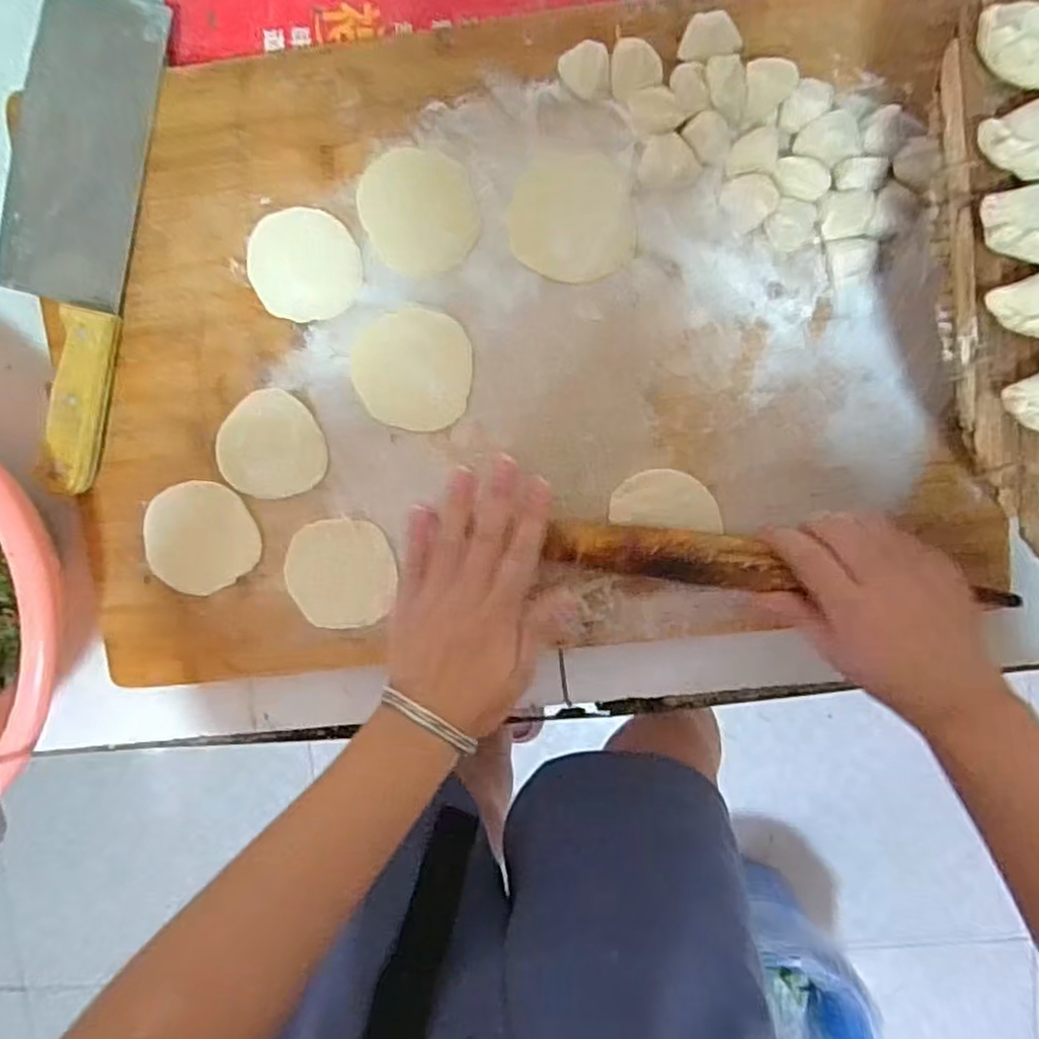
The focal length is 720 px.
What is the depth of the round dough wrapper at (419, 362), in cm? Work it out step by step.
Edge pixels: (411, 306), (411, 432)
Actual size: about 7.6 cm
Apparent size = 432 - 306 = 126 px
Distance = focal length * actual size / apparent size = 720 * 7.6 / 126 = 43.4 cm
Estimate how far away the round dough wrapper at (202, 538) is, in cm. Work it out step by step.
Edge pixels: (142, 538), (261, 538)
Actual size: about 7.4 cm
Apparent size = 261 - 142 = 119 px
Distance = focal length * actual size / apparent size = 720 * 7.4 / 119 = 44.8 cm
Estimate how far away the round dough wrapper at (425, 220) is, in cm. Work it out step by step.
Edge pixels: (416, 146), (416, 278)
Actual size: about 7.7 cm
Apparent size = 278 - 146 = 132 px
Distance = focal length * actual size / apparent size = 720 * 7.7 / 132 = 42.0 cm
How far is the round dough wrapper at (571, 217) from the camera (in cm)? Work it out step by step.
Edge pixels: (571, 151), (571, 284)
Actual size: about 7.7 cm
Apparent size = 284 - 151 = 133 px
Distance = focal length * actual size / apparent size = 720 * 7.7 / 133 = 41.7 cm
